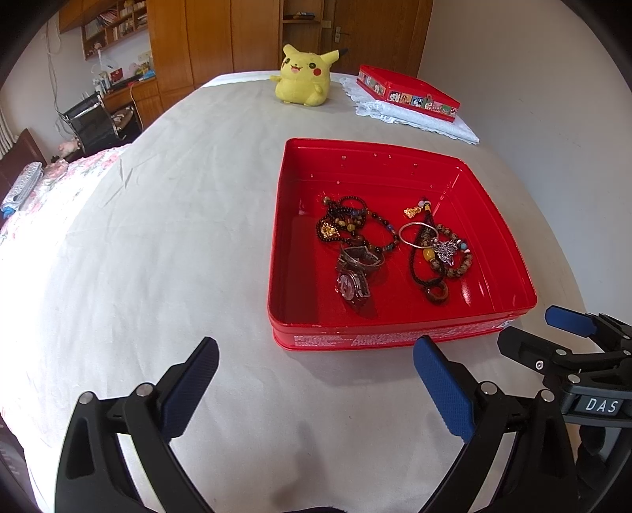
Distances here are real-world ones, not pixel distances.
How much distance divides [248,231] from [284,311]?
10.5 centimetres

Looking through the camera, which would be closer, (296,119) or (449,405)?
(449,405)

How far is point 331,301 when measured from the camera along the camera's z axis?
227 mm

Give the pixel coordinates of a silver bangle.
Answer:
(415,235)

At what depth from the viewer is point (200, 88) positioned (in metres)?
0.613

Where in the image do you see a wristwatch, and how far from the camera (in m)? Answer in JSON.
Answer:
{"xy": [352, 284], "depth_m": 0.210}

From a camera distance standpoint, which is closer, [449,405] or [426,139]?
[449,405]

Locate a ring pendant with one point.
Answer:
(437, 294)

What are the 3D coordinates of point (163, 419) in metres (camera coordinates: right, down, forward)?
(-0.044, 0.043, 0.049)

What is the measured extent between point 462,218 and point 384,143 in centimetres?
21.3

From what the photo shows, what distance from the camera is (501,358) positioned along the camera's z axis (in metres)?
0.197

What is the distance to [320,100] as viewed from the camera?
47.0 cm

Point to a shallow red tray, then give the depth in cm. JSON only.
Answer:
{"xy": [399, 337], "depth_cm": 17.7}

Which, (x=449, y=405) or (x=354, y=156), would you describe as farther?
(x=354, y=156)

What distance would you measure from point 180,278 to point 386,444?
25.3 cm

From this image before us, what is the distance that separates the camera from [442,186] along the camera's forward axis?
12.54 inches

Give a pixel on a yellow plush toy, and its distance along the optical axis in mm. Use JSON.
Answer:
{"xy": [304, 75], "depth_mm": 402}

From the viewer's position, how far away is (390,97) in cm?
46.7

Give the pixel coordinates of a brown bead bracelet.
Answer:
(458,268)

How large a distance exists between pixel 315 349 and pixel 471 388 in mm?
144

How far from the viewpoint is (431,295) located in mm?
229

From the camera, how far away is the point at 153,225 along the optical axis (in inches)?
10.35

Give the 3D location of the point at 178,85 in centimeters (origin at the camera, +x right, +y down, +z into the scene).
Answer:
(-116.9, -156.3, 136.2)
